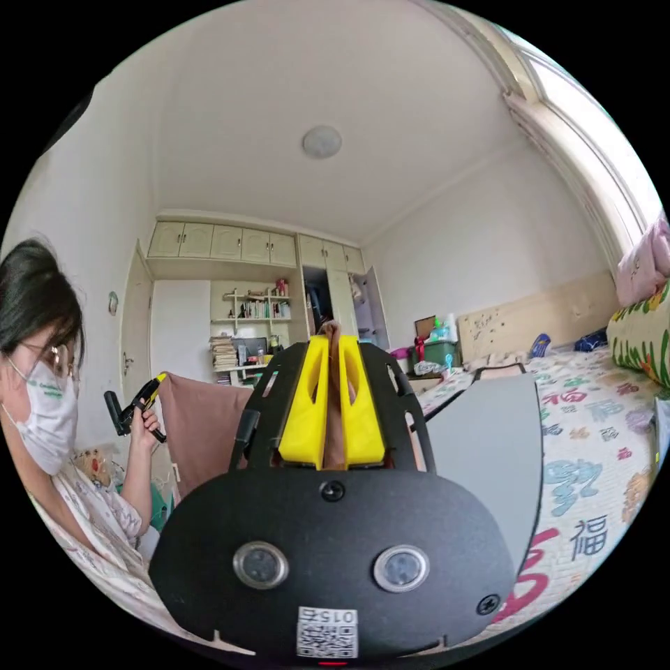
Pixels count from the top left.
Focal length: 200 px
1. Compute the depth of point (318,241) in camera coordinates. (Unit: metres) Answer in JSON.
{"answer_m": 3.92}
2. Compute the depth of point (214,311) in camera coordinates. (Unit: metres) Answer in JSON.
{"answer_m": 3.21}
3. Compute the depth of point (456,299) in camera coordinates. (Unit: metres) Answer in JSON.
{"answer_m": 2.88}
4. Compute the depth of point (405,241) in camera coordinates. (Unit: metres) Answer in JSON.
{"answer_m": 3.62}
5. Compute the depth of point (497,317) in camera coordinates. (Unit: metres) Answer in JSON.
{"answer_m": 2.30}
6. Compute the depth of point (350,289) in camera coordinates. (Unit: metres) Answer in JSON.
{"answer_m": 4.16}
